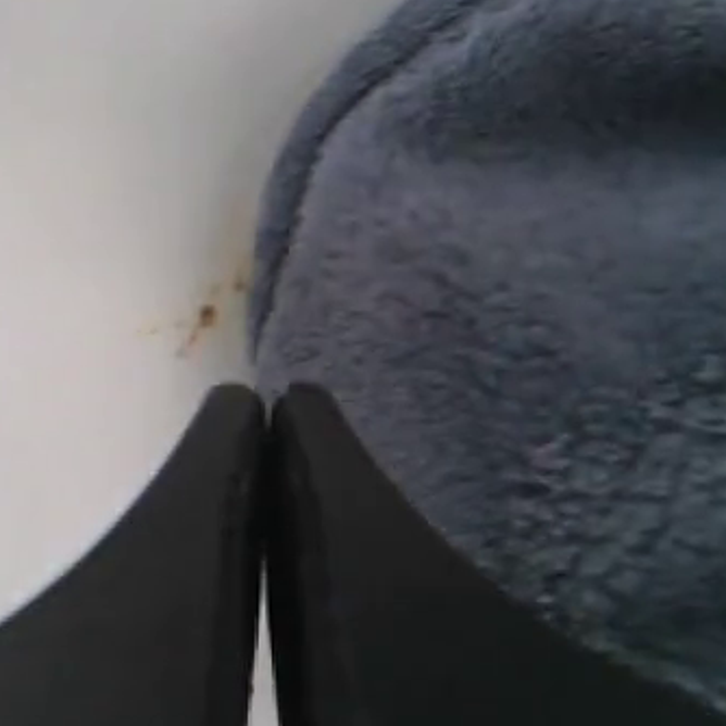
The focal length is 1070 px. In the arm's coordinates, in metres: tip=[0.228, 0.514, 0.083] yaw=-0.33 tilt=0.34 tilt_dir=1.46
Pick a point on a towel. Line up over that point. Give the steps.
Towel: at (646, 288)
Where the gripper would land: (285, 389)
Error right in the image: about 0.046 m
Error up in the image: about 0.025 m
Image right, in the arm's axes = (cos(yaw), sin(yaw)) = (cos(-0.33), sin(-0.33)) = (0.946, -0.324)
Image up, in the arm's axes = (-sin(yaw), cos(yaw)) = (0.324, 0.946)
Move = error right * image right + error up * image up = 0.046 * (0.946, -0.324) + 0.025 * (0.324, 0.946) = (0.052, 0.009) m
Goal = tip + move = (0.228, 0.514) + (0.052, 0.009) = (0.280, 0.523) m
Distance to move = sqrt(0.052^2 + 0.009^2) = 0.053 m
Lined up already (within 0.02 m)? 0.053 >= 0.02, so no
